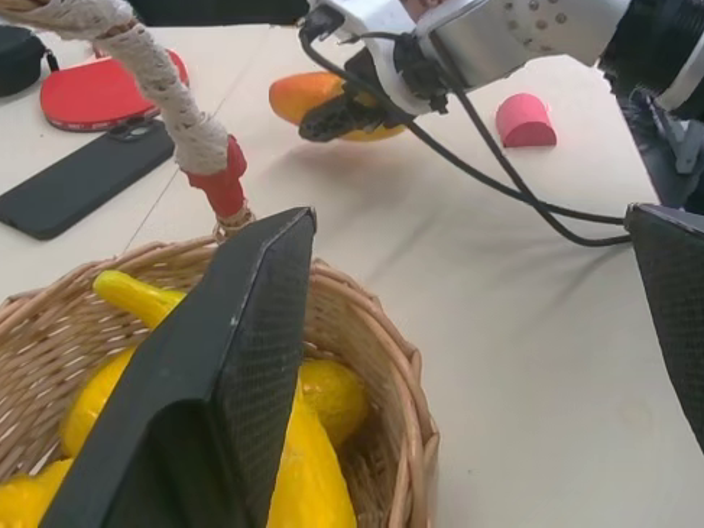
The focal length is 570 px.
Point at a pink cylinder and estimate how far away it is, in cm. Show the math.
Pixel: (528, 119)
Edge pixels: (496, 123), (549, 119)
Apparent size = √((549 − 496)² + (123 − 119)²) = 53 px
True size ≈ 4.6 cm
Depth = focal length × true size / apparent size = 570 × 4.6 / 53 = 49.5 cm
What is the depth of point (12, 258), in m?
0.42
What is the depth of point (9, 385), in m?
0.25
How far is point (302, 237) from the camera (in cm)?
9.4
